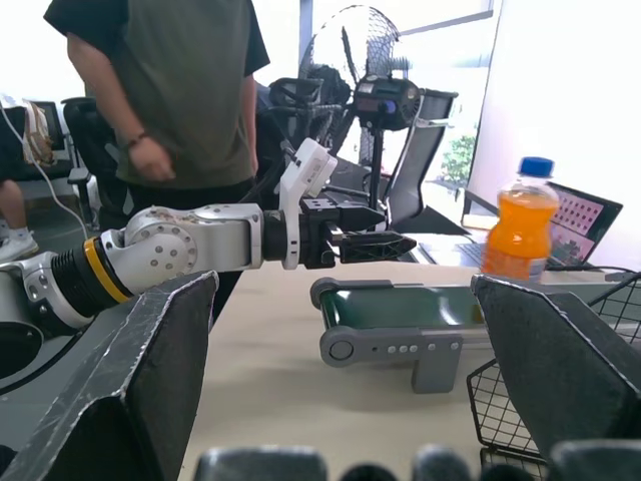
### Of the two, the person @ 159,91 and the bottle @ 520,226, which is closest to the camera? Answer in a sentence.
The bottle sits closer.

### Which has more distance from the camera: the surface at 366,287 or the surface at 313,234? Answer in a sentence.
The surface at 366,287 is further.

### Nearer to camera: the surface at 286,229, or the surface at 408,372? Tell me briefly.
the surface at 286,229

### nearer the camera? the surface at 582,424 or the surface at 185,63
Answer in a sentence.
The surface at 582,424 is the nearer one.

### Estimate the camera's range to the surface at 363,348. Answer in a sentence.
It's about 353 millimeters away.

